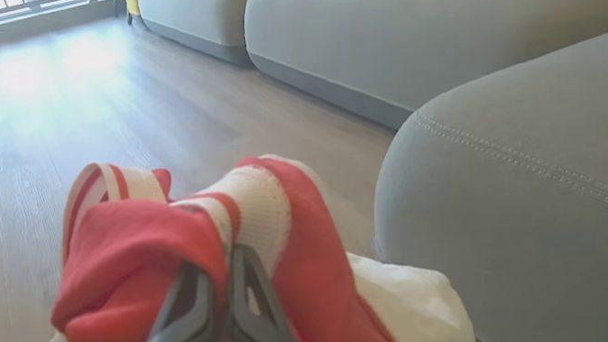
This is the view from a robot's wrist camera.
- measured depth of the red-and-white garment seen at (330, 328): 10.8 cm
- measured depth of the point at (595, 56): 61.4 cm
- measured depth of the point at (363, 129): 132.0 cm
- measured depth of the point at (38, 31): 291.9 cm
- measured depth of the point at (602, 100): 51.0 cm
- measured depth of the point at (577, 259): 43.6 cm
